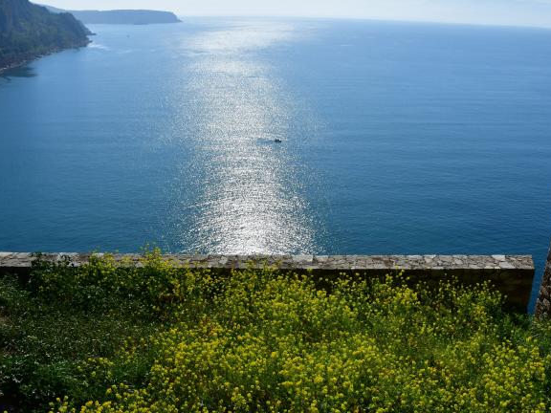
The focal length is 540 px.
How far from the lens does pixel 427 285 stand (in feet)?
38.2

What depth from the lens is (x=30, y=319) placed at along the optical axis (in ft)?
32.6

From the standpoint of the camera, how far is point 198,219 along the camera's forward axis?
46.6m

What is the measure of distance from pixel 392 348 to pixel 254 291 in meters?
3.21

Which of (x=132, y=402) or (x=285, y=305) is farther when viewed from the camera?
(x=285, y=305)

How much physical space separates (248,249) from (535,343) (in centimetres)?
3356

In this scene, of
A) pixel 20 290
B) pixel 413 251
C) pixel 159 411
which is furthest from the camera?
pixel 413 251

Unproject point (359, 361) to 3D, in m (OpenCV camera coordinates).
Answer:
(1.30, 2.42, 8.36)

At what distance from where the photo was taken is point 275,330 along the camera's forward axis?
9713 mm

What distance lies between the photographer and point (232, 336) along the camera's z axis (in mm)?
9855

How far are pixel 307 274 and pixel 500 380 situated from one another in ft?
15.2

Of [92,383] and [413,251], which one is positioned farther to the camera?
[413,251]

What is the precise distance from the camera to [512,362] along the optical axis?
28.5 feet

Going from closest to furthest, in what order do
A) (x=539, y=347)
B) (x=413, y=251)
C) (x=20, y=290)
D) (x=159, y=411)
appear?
(x=159, y=411)
(x=539, y=347)
(x=20, y=290)
(x=413, y=251)

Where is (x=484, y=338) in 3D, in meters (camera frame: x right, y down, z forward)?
(3.89, 2.47, 9.95)

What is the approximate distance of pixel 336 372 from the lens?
26.8 ft

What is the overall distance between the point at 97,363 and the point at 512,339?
744 cm

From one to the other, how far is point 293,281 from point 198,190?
42.3 meters

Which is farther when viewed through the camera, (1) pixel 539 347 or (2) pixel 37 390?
(1) pixel 539 347

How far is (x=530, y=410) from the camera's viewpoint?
770 centimetres

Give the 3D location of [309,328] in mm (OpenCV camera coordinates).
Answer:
(640, 2295, 10129)

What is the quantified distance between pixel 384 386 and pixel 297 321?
2.44 m

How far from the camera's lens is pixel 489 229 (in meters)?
44.5
